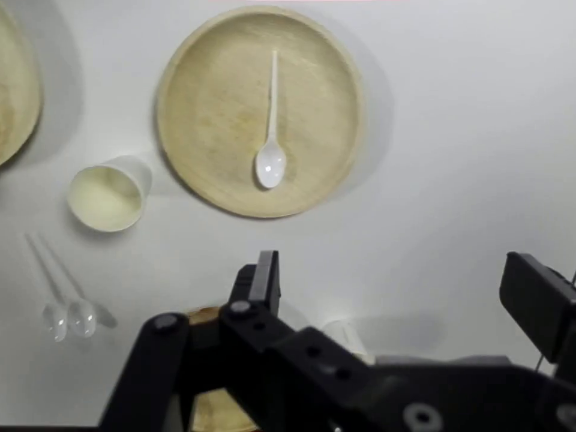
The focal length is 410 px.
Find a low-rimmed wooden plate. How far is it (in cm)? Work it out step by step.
Position in the image: (218, 119)
Edge pixels: (171, 59), (352, 166)
Span in pixels = sqrt((352 - 171)^2 + (166 - 59)^2) = 210 px
Actual span ≈ 24.5 cm
Depth = focal length * actual span / span in pixels = 410 * 24.5 / 210 = 47.8 cm
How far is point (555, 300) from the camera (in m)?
0.125
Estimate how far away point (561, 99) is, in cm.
54.7
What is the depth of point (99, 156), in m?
0.510
